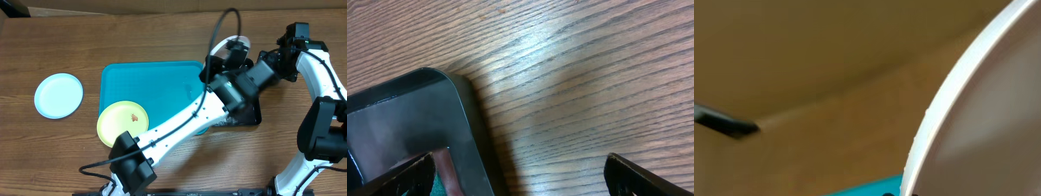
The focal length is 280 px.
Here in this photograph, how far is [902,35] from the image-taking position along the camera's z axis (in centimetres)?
52.3

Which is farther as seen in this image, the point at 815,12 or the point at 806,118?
the point at 806,118

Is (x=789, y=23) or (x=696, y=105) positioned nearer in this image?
(x=789, y=23)

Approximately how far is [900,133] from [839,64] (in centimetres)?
21.1

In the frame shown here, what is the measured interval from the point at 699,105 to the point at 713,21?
0.334m

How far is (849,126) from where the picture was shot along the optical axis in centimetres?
58.6

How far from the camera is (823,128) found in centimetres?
64.2

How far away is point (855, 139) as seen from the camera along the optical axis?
0.552 m

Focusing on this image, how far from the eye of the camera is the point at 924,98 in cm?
48.6

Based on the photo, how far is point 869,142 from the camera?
0.524 meters

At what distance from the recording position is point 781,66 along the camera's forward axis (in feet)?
2.054

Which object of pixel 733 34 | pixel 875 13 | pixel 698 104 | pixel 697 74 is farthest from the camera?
pixel 698 104

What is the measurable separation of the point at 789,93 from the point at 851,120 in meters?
0.204

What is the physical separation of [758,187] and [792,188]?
0.143 m

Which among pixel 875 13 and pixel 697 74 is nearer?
pixel 875 13

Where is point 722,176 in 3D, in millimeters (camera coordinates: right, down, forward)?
(-422, 231, 864)

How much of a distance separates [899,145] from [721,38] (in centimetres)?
39.3

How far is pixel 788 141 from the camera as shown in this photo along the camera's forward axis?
715 millimetres

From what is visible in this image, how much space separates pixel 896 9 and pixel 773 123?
51.5cm

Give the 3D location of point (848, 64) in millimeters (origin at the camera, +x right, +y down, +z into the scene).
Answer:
(-38, -69, 601)

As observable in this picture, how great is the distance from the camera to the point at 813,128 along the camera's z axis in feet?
2.194

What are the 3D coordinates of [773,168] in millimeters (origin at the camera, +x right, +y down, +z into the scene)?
(-221, 170, 696)

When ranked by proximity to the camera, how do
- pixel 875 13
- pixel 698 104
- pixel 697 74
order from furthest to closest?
pixel 698 104 → pixel 697 74 → pixel 875 13
